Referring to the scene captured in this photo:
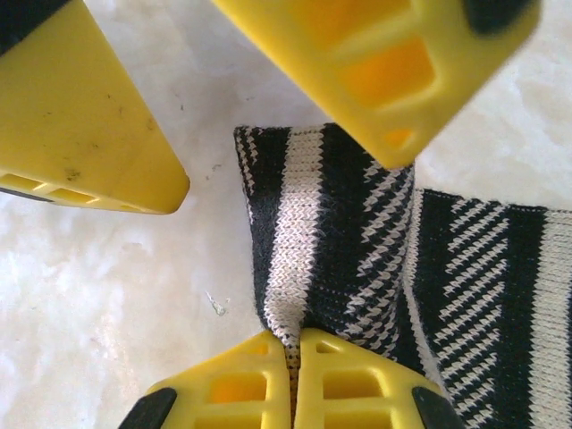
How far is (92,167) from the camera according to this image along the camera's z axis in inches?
3.66

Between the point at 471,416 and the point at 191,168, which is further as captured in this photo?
the point at 191,168

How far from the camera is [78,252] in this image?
0.136 meters

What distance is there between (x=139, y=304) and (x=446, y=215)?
117 millimetres

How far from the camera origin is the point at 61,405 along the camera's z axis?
0.382 ft

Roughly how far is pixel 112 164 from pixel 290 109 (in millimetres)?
83

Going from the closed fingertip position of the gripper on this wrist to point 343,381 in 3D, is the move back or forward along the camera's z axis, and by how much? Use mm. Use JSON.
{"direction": "back", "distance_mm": 22}

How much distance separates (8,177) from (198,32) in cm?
12.3

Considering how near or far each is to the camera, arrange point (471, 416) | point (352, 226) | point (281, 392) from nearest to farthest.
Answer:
1. point (281, 392)
2. point (352, 226)
3. point (471, 416)

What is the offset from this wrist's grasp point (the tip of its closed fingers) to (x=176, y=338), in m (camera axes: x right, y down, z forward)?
(-0.039, 0.007, 0.029)

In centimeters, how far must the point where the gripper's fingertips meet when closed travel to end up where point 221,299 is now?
4.1

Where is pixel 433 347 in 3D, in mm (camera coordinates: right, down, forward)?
(49, 43, 116)

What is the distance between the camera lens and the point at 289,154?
95mm

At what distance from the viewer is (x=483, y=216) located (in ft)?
0.421

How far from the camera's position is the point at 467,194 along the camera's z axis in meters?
0.136

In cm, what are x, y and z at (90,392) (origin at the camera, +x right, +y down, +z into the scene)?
(-6.6, 5.9, 11.7)

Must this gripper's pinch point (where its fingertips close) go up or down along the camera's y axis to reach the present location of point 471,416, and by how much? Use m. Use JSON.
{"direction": "down", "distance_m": 0.027}

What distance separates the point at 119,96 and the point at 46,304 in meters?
0.083

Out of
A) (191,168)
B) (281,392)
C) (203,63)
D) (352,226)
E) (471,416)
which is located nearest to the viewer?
(281,392)

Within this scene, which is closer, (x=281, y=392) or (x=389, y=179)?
(x=281, y=392)

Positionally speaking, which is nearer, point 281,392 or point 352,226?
point 281,392

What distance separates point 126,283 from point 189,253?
0.084ft

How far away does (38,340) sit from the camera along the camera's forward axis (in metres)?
0.124

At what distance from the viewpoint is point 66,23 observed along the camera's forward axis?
89mm

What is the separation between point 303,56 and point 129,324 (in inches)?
4.65

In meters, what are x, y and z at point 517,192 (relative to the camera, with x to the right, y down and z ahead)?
(0.090, -0.010, 0.136)

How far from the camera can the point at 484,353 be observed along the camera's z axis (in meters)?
0.115
